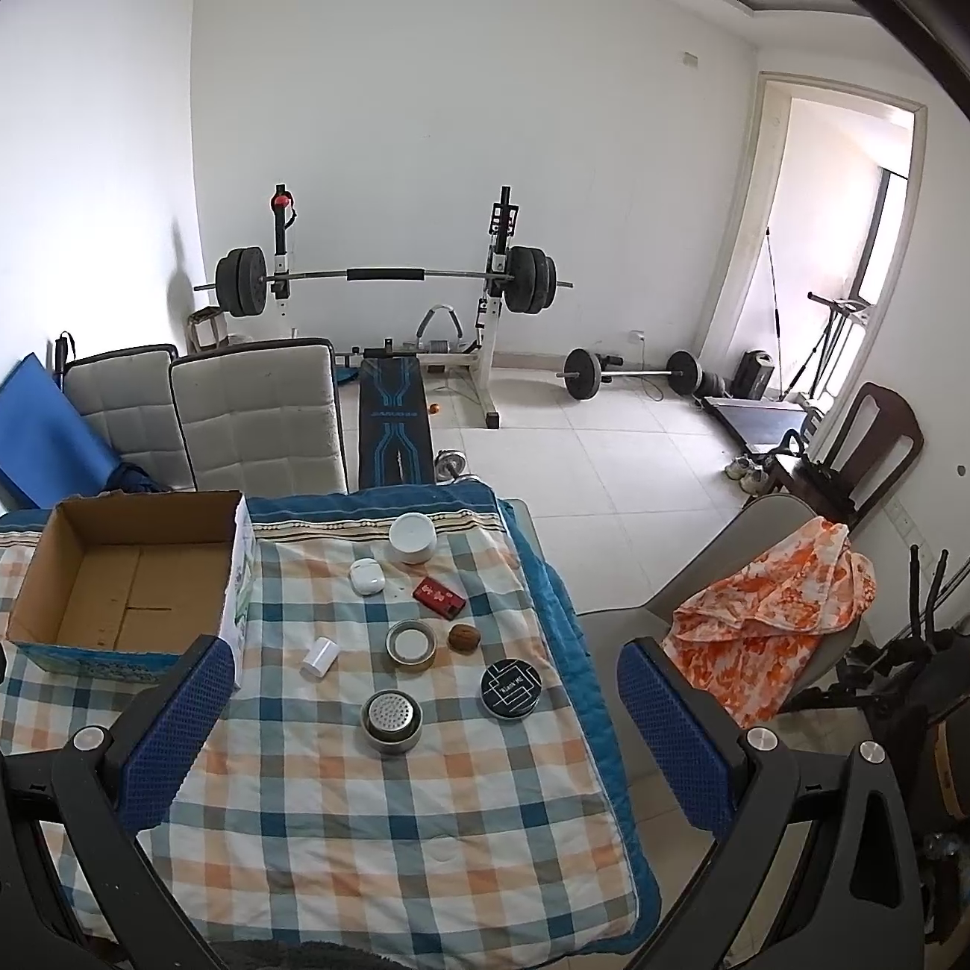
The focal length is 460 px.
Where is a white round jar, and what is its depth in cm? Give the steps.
Location: (412, 538)
Edge pixels: (413, 512), (413, 564)
Size in pixels = 564 − 512 = 52 px
True size ≈ 7.5 cm
Depth = focal length × true size ÷ size in pixels = 460 × 7.5 ÷ 52 = 66.3 cm
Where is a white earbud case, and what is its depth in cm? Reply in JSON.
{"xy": [366, 575], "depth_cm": 63.7}
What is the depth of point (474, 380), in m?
2.380
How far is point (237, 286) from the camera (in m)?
1.650
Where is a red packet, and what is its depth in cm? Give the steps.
Location: (439, 598)
Edge pixels: (418, 585), (459, 612)
Size in pixels = √((459 − 418)² + (612 − 585)²) = 49 px
True size ≈ 6.9 cm
Depth = focal length × true size ÷ size in pixels = 460 × 6.9 ÷ 49 = 64.8 cm
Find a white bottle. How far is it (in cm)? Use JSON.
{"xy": [319, 657], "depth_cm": 54.2}
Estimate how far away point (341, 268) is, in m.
2.080
